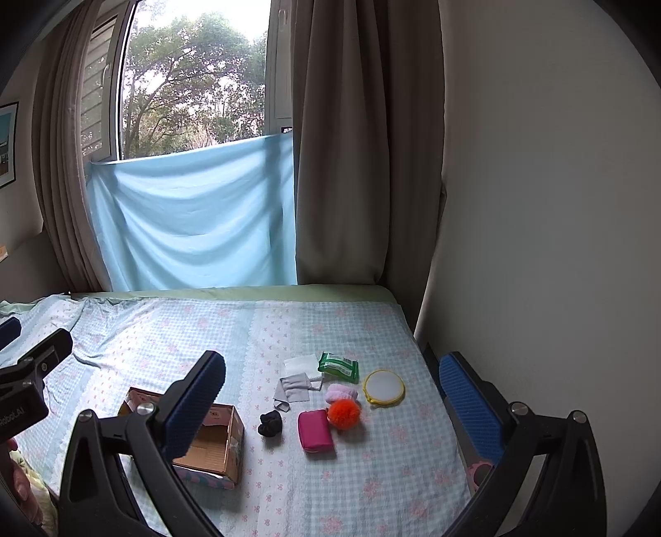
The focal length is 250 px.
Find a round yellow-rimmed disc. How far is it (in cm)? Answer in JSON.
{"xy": [383, 386], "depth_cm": 62.1}
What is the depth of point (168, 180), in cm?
97.2
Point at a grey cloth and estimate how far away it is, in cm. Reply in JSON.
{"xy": [294, 387], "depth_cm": 64.0}
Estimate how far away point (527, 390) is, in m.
0.436
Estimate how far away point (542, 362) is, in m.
0.407
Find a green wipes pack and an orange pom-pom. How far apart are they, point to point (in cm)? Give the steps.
Green wipes pack: at (338, 365), depth ≈ 66.2 cm
Orange pom-pom: at (344, 414), depth ≈ 50.6 cm
Gap across the image ≈ 6.6 cm
Depth gap = 66.2 - 50.6 = 15.6 cm
Distance = sqrt(gap across the image^2 + depth gap^2) = sqrt(6.6^2 + 15.6^2) = 16.9 cm
